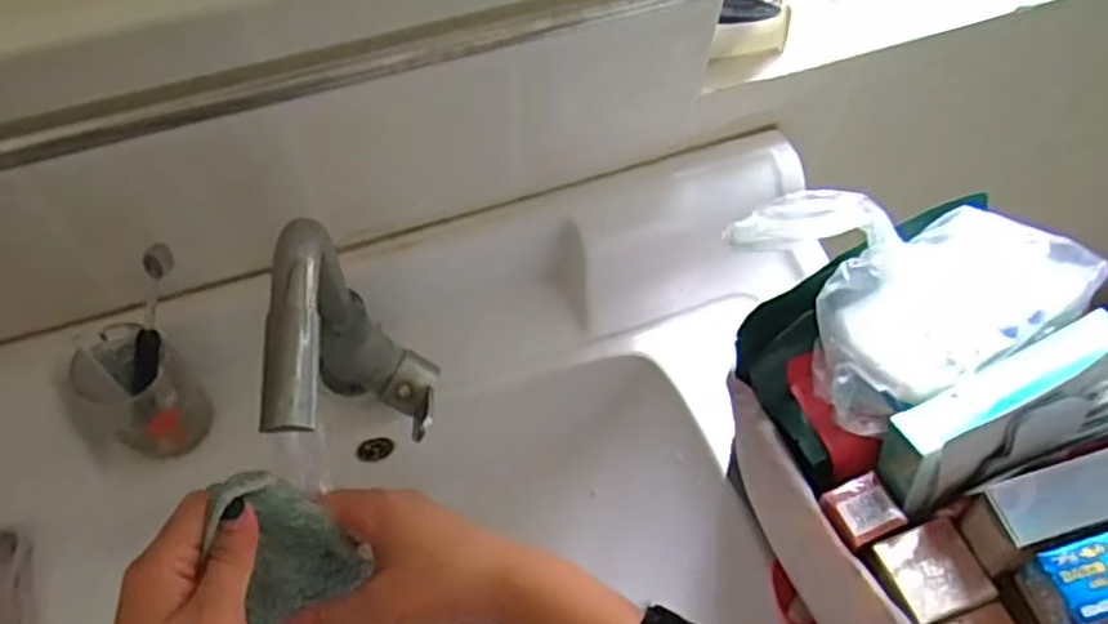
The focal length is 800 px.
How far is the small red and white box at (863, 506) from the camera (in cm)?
39.9
